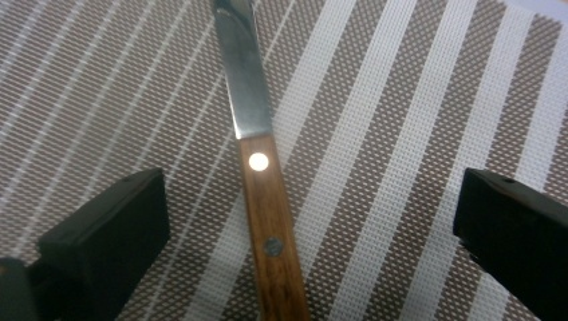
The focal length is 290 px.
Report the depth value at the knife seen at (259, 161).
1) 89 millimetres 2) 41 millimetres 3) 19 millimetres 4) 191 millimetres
1
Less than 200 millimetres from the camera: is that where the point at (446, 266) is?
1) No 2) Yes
2
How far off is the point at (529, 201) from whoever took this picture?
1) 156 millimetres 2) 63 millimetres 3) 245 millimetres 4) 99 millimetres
2
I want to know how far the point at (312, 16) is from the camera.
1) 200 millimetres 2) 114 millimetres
2
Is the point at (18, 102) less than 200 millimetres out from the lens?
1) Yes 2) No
1
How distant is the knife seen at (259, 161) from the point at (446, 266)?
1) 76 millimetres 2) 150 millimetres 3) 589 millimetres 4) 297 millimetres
1
